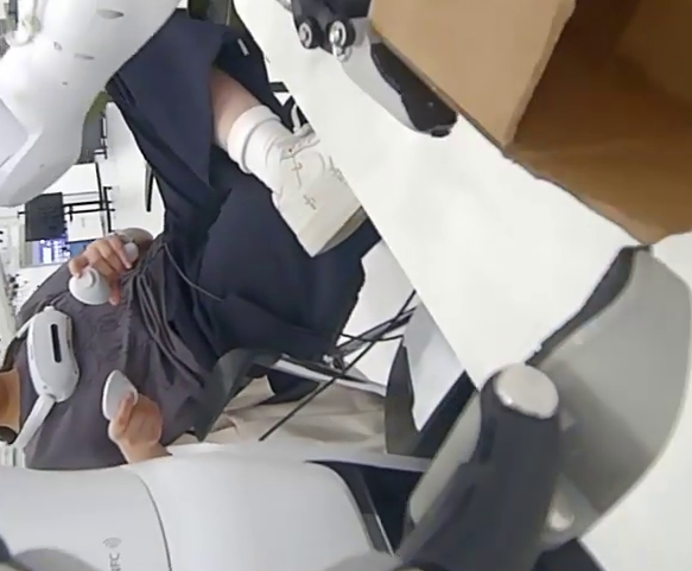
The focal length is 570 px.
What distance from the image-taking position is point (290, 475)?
1.700ft

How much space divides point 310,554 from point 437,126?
0.386m

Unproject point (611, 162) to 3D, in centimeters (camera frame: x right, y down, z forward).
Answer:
(6.9, -3.3, 15.8)

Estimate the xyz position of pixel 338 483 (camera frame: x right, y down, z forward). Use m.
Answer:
(-0.010, 0.182, 0.548)

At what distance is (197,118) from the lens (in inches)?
26.72

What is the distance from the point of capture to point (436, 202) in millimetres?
331

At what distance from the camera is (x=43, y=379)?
0.887 metres

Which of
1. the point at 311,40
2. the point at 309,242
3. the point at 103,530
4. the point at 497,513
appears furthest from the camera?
the point at 309,242

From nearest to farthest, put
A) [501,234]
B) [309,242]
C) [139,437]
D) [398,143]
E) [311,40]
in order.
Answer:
[311,40], [501,234], [398,143], [309,242], [139,437]

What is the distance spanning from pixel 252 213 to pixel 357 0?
554mm

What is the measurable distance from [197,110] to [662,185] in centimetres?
61.6

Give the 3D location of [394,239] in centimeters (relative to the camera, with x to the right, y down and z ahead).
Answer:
(2.9, -3.1, 38.0)

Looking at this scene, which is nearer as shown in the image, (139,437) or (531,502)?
(531,502)

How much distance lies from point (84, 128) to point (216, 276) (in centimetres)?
36.9

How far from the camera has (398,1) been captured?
168mm

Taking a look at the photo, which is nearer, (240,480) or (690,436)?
(690,436)

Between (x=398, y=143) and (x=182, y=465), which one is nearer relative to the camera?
(x=398, y=143)

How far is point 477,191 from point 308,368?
61.4 cm

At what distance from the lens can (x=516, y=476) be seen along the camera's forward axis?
0.075 meters

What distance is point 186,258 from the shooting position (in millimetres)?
861

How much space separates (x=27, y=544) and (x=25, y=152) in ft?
1.012

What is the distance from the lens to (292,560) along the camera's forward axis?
1.498 ft

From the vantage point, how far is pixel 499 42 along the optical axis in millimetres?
140
